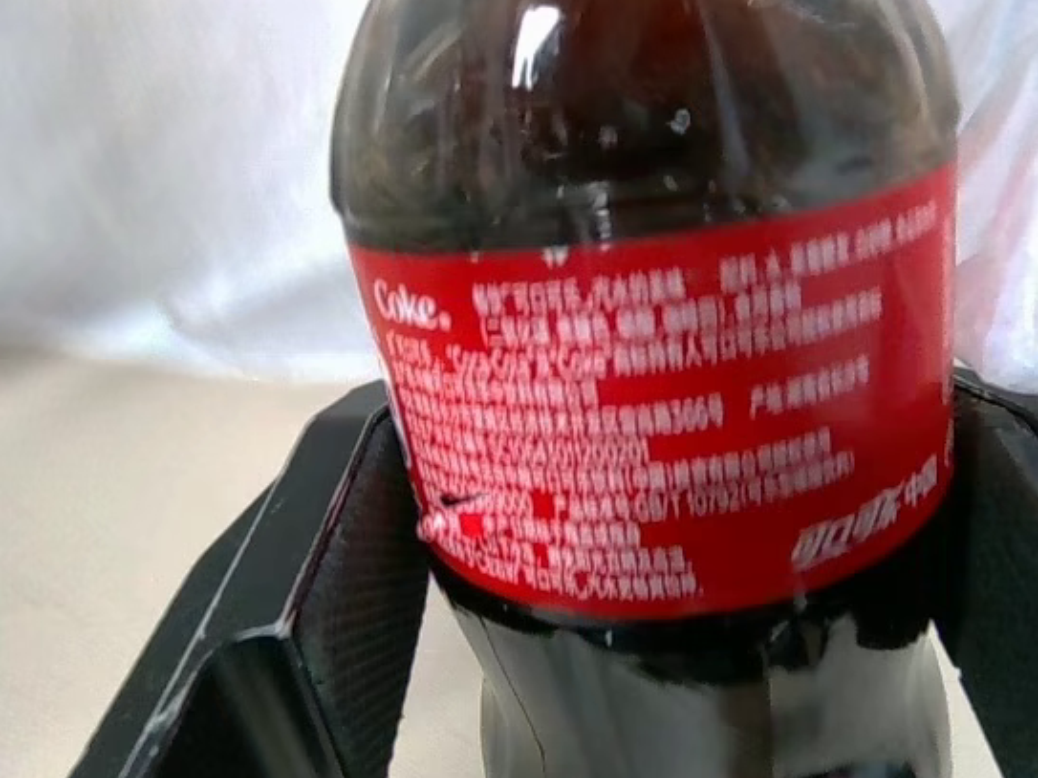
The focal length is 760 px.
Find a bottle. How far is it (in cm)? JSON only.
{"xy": [620, 324], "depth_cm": 5.4}
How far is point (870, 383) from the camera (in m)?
0.06
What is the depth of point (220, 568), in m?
0.06
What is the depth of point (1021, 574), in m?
0.07
